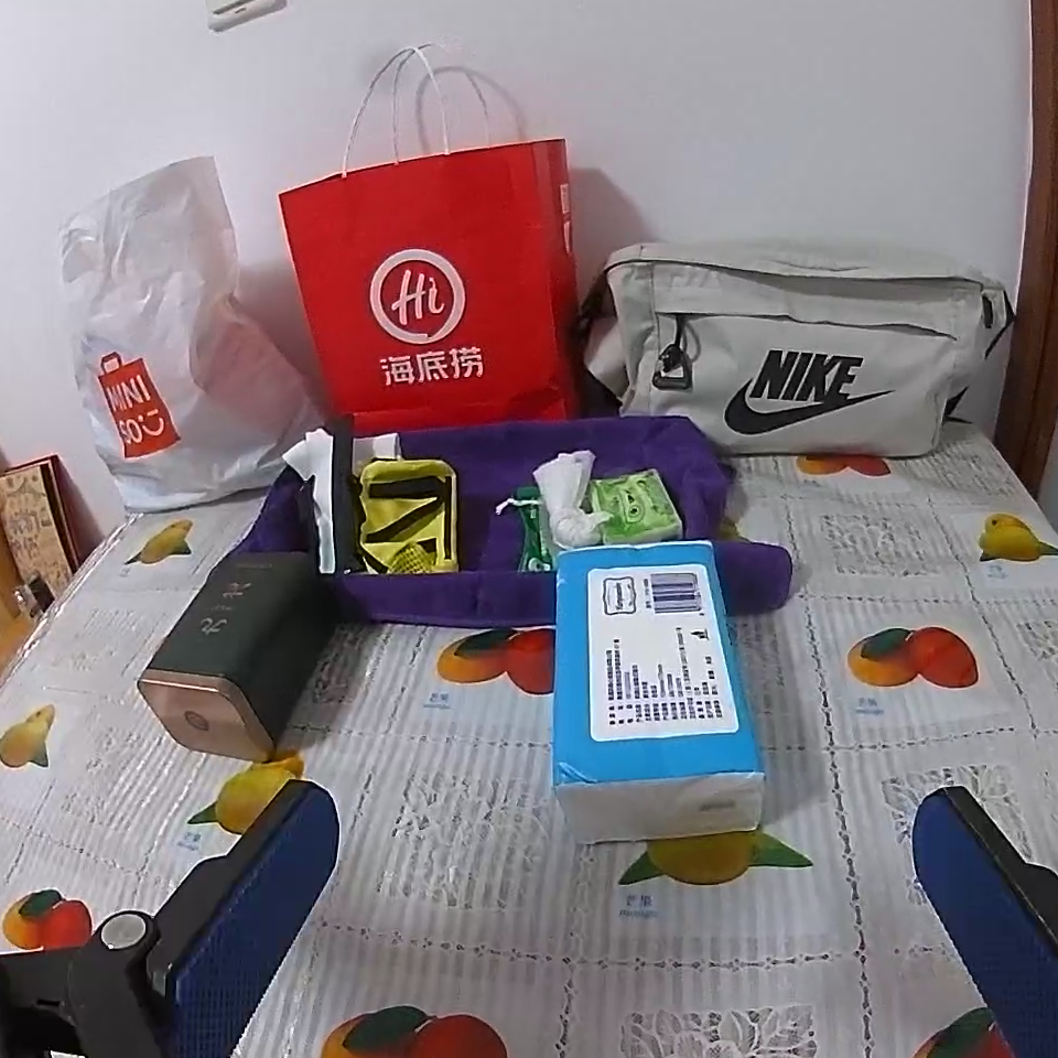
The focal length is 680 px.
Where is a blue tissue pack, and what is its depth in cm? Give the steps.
Location: (651, 671)
Endpoints: (553, 695), (744, 687)
Size in pixels = √((744 − 553)² + (695 − 687)²) = 191 px
True size ≈ 8.7 cm
Depth = focal length × true size / size in pixels = 680 × 8.7 / 191 = 31.0 cm
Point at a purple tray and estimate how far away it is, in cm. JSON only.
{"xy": [436, 600], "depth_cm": 41.3}
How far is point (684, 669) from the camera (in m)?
0.311
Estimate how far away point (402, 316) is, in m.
0.518
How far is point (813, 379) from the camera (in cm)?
52.1
